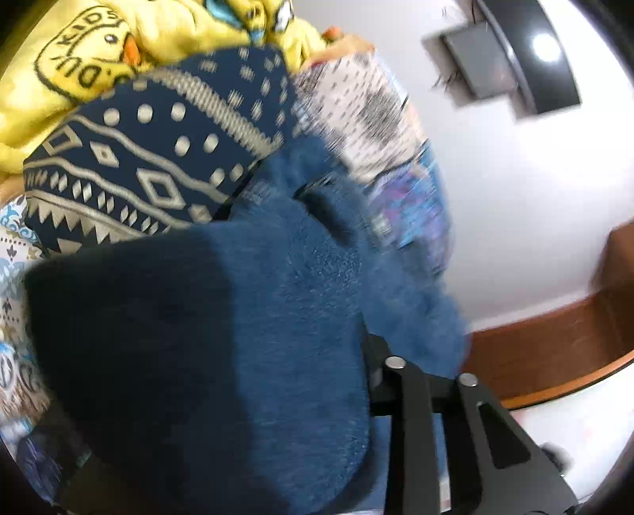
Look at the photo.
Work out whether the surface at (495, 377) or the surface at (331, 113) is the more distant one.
The surface at (495, 377) sits farther back.
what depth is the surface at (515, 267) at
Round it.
Estimated at 1.4 m.
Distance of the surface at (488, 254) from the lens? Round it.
I'd say 1.4 m.
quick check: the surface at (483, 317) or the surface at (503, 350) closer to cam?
The closer one is the surface at (503, 350).
